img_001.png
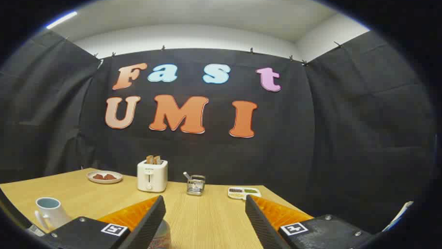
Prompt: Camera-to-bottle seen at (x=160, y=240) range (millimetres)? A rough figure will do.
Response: 185

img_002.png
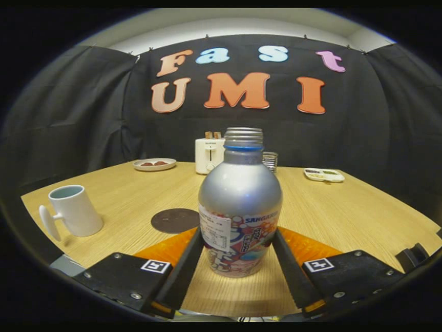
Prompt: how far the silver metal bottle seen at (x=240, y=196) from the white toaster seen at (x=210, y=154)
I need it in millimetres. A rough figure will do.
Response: 601

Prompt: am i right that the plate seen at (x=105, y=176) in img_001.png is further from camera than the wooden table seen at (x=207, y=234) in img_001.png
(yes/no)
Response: Yes

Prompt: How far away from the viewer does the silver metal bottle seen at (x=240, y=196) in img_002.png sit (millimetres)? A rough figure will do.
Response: 106

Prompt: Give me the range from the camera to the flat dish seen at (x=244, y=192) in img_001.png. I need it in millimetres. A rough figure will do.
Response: 791

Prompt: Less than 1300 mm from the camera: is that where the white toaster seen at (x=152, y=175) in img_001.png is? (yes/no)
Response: Yes

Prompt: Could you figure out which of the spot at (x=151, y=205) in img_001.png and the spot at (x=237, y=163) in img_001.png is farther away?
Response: spot at (x=237, y=163) in img_001.png

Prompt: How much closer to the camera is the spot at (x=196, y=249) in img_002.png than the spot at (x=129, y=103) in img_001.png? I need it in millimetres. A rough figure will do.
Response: 918

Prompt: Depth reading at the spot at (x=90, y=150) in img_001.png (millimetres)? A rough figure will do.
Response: 935

